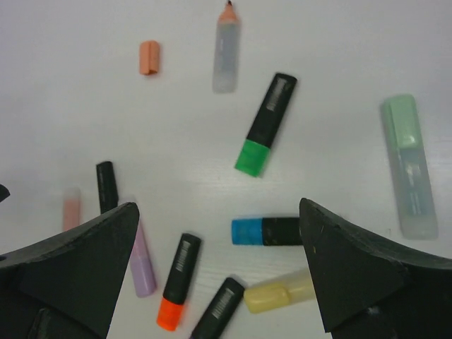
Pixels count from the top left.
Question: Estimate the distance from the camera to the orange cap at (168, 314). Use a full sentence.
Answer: In camera coordinates, the orange cap at (168, 314) has a depth of 30.1 cm.

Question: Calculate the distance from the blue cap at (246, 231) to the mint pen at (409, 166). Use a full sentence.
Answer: The real-world distance between the blue cap at (246, 231) and the mint pen at (409, 166) is approximately 15.0 cm.

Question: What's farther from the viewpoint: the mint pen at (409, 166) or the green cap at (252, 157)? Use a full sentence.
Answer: Between the mint pen at (409, 166) and the green cap at (252, 157), the greater distance from the camera belongs to the green cap.

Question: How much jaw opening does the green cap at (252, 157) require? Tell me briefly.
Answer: The green cap at (252, 157) measures 2.7 cm across.

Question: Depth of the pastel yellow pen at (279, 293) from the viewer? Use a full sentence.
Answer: Relative to the camera, the pastel yellow pen at (279, 293) sits at a depth of 25.3 cm.

